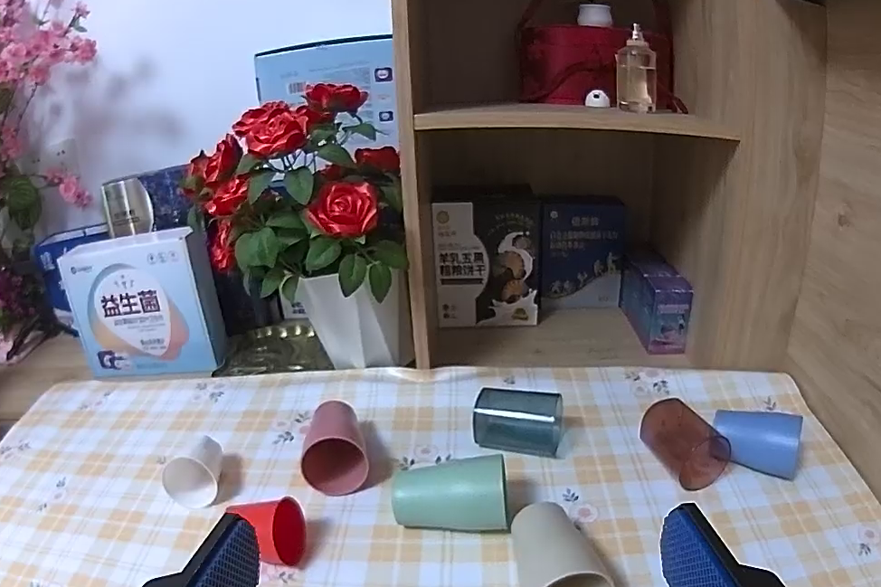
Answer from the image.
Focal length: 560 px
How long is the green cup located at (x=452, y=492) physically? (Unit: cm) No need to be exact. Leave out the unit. 11
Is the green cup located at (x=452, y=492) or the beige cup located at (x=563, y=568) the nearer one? beige cup
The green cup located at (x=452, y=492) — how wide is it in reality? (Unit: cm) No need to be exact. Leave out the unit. 7
